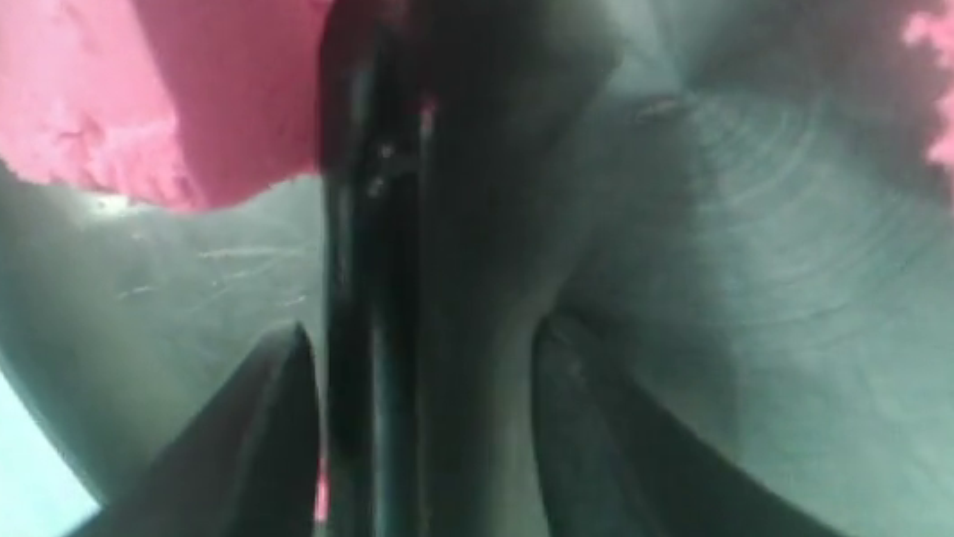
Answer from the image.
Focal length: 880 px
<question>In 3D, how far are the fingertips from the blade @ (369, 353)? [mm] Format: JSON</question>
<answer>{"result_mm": 17}</answer>
